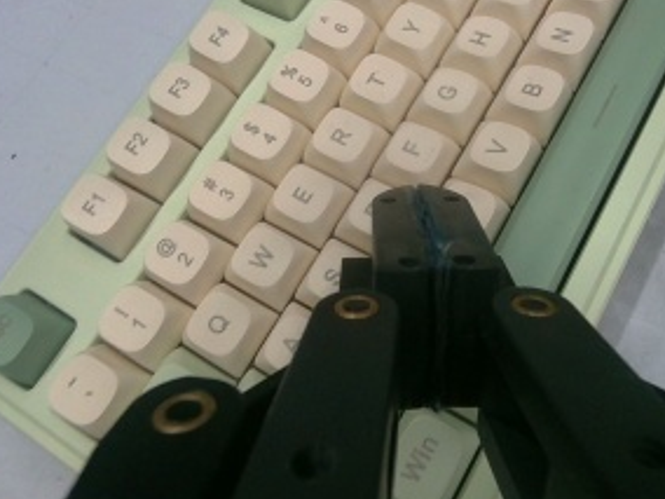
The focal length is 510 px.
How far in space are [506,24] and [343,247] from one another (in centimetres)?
7.5

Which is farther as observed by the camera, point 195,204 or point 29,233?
point 29,233

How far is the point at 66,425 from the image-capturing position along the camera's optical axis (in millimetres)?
130

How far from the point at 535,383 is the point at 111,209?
0.11 m

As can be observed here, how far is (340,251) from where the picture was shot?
4.88 inches

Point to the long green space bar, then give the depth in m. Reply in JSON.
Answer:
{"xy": [605, 111], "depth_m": 0.119}

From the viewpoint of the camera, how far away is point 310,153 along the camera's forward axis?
135 mm

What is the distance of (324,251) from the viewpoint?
0.12 metres

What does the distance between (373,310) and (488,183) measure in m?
0.06

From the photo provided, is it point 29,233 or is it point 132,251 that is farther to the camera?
point 29,233

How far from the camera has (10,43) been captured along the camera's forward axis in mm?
229

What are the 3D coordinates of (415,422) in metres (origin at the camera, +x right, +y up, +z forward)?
(0.018, -0.037, 0.107)

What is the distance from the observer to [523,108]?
124mm

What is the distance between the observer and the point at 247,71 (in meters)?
0.15

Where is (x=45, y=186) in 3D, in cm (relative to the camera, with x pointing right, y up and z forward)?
(-10.3, 2.3, 19.7)

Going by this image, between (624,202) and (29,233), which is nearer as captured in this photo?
(624,202)

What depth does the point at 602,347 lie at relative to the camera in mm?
65

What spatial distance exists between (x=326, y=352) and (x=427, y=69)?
99 millimetres
